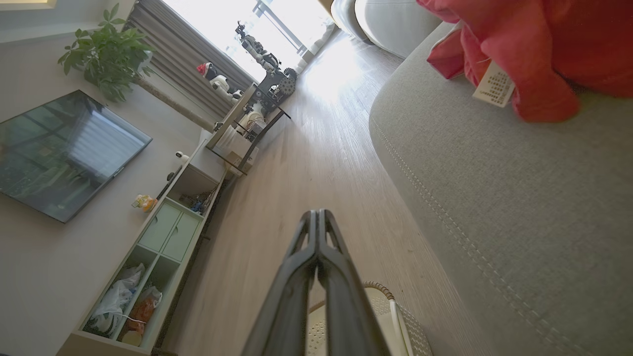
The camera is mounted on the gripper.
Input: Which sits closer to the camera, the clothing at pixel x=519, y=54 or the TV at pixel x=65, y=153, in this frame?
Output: The clothing.
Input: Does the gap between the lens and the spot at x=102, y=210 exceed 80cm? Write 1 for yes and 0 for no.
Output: 1
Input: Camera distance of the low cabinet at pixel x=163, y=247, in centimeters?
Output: 155.5cm.
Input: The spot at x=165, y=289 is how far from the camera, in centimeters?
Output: 149.7cm.
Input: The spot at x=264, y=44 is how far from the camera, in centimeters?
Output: 351.0cm.
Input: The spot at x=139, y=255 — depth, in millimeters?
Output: 1497mm.
